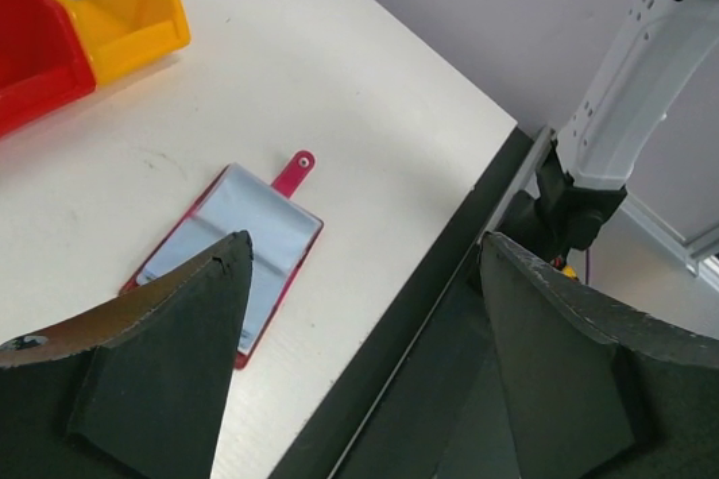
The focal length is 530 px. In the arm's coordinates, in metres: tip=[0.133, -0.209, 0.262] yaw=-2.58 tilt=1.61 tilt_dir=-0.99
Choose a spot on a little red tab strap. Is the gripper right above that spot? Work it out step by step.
Little red tab strap: pixel (293, 174)
Where the gripper would land: (168, 459)
Offset right in the image ≈ 0.054 m
Offset up in the image ≈ 0.252 m
Image right, in the arm's axes = (cos(yaw), sin(yaw)) = (cos(-2.58), sin(-2.58)) = (-0.846, -0.533)
Image up, in the arm's axes = (-sin(yaw), cos(yaw)) = (0.533, -0.846)
Move = offset right × image right + offset up × image up = 0.054 × (-0.846, -0.533) + 0.252 × (0.533, -0.846) = (0.089, -0.242) m
New position = tip + move = (0.133, -0.209) + (0.089, -0.242) = (0.222, -0.451) m
Distance to move = √(0.089² + (-0.242)²) = 0.258 m
Lined up (within 0.02 m)? 0.258 ≥ 0.02, so no
